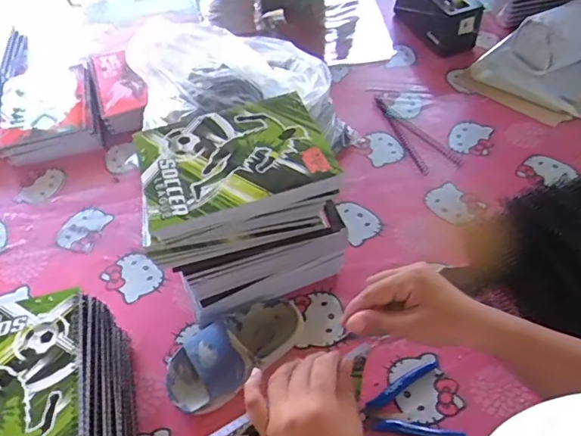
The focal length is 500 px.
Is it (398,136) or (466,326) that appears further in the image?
(398,136)

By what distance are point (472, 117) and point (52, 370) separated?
2.426 ft

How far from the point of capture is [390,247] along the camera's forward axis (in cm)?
70.1

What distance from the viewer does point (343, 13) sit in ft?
3.727

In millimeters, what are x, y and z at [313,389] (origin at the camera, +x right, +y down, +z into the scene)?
(18, 136, 395)

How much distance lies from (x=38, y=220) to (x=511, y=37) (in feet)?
2.948

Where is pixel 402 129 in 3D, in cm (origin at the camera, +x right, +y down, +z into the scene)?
(19.1, -15.1, 85.5)

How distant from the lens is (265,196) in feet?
1.638

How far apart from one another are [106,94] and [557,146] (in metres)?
0.774

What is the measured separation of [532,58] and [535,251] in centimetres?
43.2

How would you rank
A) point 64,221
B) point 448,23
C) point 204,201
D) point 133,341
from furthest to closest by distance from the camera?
point 448,23
point 64,221
point 133,341
point 204,201

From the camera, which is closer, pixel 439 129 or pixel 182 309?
pixel 182 309

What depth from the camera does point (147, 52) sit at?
74.9cm

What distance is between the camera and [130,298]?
68.1cm

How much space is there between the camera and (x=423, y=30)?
988mm

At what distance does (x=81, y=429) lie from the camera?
449mm

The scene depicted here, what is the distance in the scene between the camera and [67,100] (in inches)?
35.33

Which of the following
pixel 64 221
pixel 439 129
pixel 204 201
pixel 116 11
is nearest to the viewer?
pixel 204 201

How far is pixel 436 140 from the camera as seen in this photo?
0.835 m

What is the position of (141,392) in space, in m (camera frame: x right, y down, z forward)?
(-0.178, 0.208, 0.596)

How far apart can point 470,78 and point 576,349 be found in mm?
649

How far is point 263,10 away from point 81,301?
0.795m
